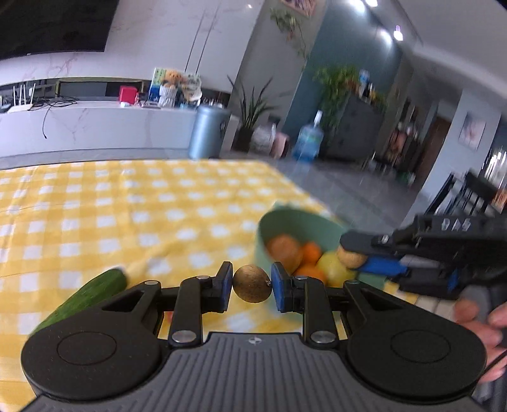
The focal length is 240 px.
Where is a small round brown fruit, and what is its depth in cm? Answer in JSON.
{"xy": [251, 287], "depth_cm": 13.3}
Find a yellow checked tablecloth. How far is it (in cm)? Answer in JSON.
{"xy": [126, 215], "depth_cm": 35.2}
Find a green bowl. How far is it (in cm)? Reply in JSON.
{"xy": [298, 222], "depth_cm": 38.6}
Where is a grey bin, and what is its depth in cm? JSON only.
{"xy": [207, 131], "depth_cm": 157.5}
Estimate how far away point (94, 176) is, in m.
0.41
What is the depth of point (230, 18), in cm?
150.3
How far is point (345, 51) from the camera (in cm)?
226.2
